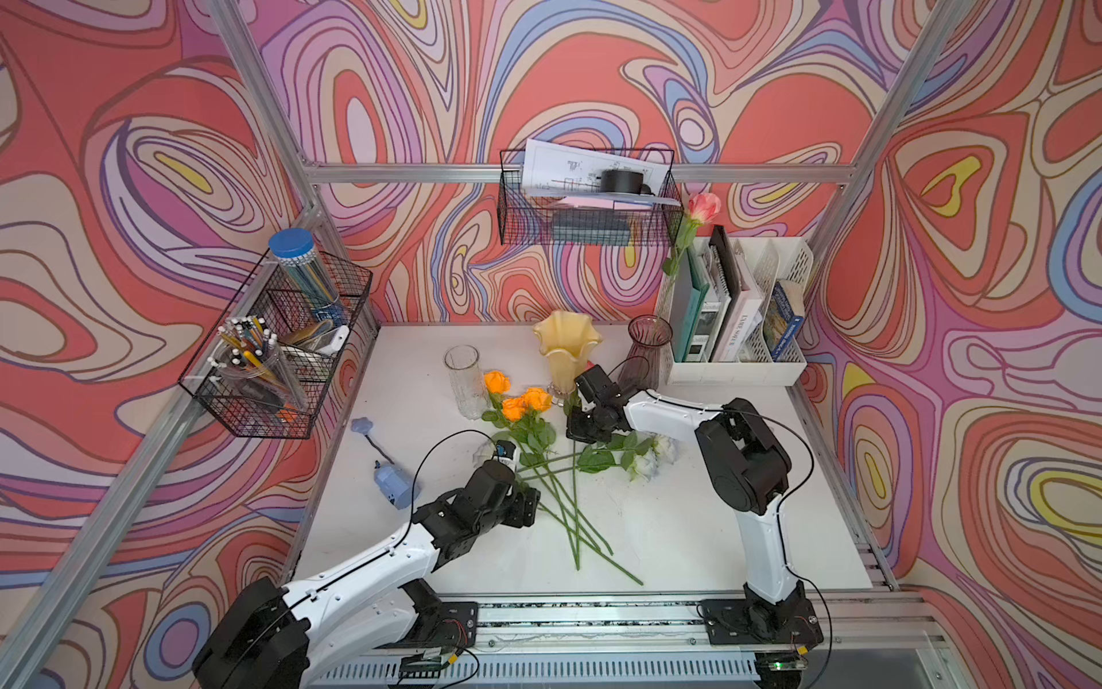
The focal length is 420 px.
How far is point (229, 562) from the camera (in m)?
0.725
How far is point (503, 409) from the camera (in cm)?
100.2
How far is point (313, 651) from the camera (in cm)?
44.4
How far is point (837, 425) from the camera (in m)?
1.009
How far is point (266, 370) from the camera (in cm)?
62.8
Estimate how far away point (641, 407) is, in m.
0.696
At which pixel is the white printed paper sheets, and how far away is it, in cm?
(547, 167), 86.9 cm
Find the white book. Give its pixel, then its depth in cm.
(747, 308), 91.6 cm
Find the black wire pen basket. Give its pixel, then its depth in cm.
(269, 368), 63.1 cm
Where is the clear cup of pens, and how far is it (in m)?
(247, 351), 0.575 m
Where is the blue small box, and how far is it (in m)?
(781, 325), 1.030 m
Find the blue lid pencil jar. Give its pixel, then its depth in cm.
(298, 248), 70.3 cm
